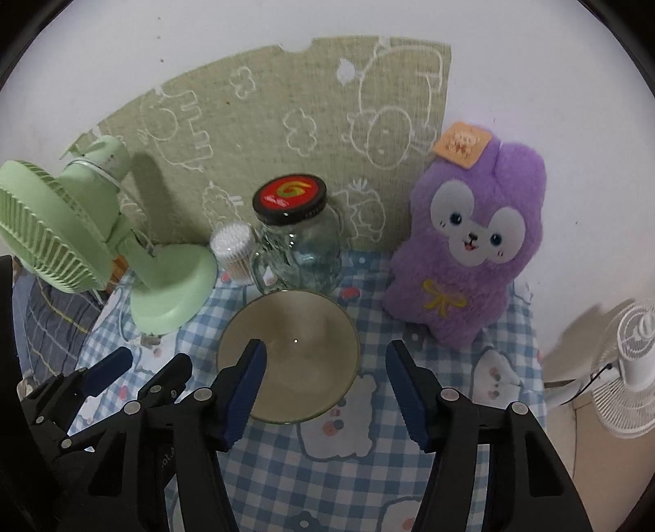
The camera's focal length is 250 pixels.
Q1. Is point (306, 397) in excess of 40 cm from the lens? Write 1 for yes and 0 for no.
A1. 0

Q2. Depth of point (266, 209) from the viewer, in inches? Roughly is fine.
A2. Approximately 8 in.

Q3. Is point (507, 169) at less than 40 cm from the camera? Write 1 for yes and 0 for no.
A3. 1

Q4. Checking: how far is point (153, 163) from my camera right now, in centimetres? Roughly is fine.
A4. Approximately 28 cm.

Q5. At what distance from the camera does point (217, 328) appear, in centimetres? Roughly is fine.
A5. Approximately 30 cm.

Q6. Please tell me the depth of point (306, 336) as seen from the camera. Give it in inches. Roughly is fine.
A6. Approximately 10 in.

